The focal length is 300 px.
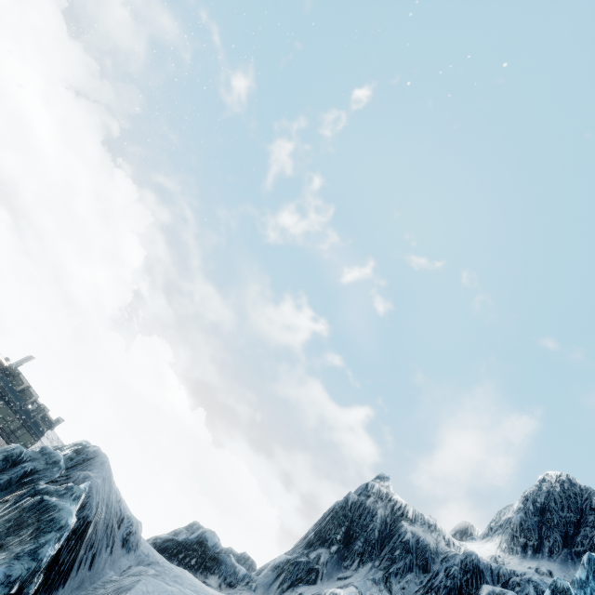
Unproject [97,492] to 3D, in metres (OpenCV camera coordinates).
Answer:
(-5.38, 5.23, 8.00)

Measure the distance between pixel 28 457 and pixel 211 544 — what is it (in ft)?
45.6

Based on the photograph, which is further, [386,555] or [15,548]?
[386,555]

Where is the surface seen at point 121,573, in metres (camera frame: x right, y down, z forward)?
(-5.19, 8.11, 8.76)

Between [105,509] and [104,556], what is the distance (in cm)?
117

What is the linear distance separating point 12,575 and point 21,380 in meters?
37.7

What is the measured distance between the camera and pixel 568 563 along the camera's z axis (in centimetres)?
1819

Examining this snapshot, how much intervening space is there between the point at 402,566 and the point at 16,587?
768 inches

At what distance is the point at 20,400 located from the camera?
101ft

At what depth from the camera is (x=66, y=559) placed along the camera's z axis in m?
6.73

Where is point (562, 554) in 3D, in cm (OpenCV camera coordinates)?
(1699, 1646, 1905)

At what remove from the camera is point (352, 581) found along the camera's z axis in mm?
16297

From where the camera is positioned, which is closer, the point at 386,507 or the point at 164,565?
the point at 164,565

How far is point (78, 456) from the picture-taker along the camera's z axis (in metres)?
9.16

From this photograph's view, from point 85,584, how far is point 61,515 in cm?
338

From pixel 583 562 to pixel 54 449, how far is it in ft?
61.4

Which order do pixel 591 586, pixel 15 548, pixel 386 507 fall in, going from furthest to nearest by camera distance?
pixel 386 507 > pixel 591 586 > pixel 15 548

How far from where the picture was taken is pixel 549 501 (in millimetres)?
23266

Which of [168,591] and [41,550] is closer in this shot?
[41,550]

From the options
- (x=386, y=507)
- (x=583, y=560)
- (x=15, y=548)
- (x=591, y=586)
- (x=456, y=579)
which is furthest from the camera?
(x=386, y=507)

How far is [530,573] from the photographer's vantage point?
1697 centimetres

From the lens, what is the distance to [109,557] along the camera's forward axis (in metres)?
8.68

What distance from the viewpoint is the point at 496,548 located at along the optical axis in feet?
67.2
